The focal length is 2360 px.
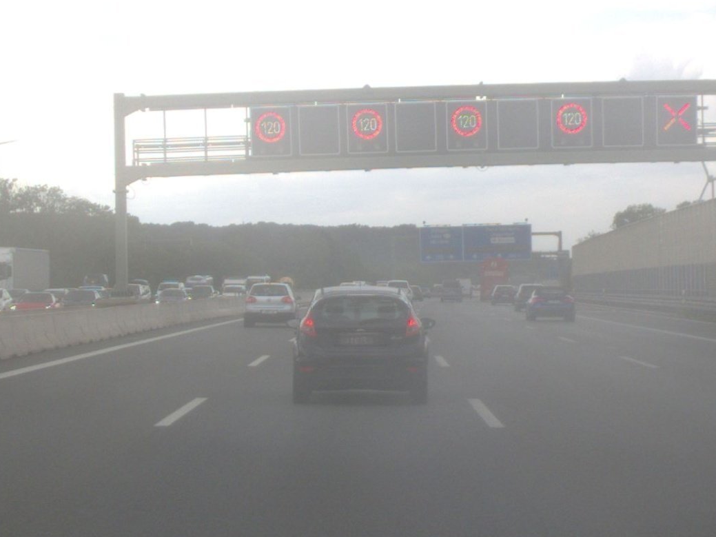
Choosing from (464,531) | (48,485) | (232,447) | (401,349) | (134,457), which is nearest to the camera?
(464,531)

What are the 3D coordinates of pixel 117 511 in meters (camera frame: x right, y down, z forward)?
(-1.59, 1.59, 15.57)

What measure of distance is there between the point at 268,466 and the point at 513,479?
2.22m

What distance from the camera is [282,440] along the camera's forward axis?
2258 centimetres

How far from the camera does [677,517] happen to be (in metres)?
15.4

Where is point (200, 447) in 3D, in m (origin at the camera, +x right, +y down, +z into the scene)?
(-1.43, 1.61, 21.41)

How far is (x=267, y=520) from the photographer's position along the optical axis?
15.1 meters

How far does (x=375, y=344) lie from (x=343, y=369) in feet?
1.58

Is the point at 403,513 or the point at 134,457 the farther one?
the point at 134,457

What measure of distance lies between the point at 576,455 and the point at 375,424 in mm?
4856

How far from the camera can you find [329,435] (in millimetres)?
23516

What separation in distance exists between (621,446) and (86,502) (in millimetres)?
6964

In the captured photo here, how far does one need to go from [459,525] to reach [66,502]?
3001 mm

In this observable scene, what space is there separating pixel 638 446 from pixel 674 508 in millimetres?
5882

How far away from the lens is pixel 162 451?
2118cm

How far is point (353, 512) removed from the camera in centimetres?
1548

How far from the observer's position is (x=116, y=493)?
664 inches

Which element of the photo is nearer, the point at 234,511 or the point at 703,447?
the point at 234,511

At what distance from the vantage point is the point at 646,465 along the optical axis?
19745 millimetres

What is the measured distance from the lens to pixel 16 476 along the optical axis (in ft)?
59.9

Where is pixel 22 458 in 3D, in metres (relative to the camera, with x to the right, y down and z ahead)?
(-2.86, 1.61, 20.11)

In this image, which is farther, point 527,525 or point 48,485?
point 48,485

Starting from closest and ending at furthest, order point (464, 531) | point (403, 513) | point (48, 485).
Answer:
point (464, 531)
point (403, 513)
point (48, 485)
